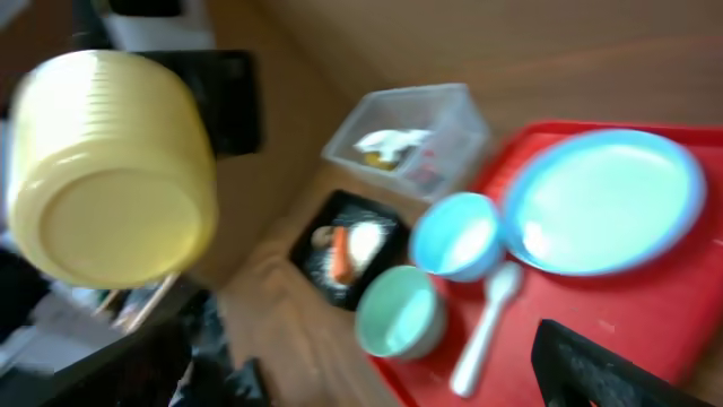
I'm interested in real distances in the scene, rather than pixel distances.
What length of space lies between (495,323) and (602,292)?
0.358 ft

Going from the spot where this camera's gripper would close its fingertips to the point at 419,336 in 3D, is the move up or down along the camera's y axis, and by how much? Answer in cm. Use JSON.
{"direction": "down", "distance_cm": 11.5}

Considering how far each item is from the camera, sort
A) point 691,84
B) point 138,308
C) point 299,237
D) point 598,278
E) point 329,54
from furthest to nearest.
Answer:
point 138,308
point 329,54
point 299,237
point 691,84
point 598,278

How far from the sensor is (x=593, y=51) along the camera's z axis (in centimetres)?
54.4

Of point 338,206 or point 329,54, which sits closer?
point 338,206

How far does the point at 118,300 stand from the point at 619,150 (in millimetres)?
2217

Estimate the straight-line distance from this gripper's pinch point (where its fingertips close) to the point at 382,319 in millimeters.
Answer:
426

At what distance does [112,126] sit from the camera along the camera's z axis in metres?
0.120

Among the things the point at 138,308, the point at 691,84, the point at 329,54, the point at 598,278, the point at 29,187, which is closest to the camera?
the point at 29,187

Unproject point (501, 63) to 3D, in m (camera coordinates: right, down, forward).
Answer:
(0.276, -0.267, 0.703)

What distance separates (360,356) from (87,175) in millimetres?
466

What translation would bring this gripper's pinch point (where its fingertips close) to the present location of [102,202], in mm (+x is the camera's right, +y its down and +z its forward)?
(-86, -35, 27)

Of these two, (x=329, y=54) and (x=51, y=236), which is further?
(x=329, y=54)

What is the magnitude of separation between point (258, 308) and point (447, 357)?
0.525 metres

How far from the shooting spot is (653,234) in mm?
334

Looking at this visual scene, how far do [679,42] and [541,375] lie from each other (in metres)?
0.554

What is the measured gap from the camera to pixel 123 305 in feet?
6.281

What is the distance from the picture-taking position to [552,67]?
1.924 ft

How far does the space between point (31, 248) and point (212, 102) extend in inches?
4.20

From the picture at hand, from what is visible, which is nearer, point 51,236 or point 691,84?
point 51,236

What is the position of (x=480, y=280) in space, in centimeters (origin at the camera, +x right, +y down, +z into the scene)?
(14.9, 9.5, 44.4)

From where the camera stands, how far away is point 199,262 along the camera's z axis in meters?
0.999

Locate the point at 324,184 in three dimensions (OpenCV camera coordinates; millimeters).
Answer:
(-87, -46, 965)

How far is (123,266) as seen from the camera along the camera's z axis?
0.136 metres

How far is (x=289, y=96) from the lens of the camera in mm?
1008

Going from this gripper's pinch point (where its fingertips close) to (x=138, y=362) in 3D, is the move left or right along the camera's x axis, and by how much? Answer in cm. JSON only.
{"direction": "left", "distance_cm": 4.5}

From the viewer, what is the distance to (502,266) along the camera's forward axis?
1.409 feet
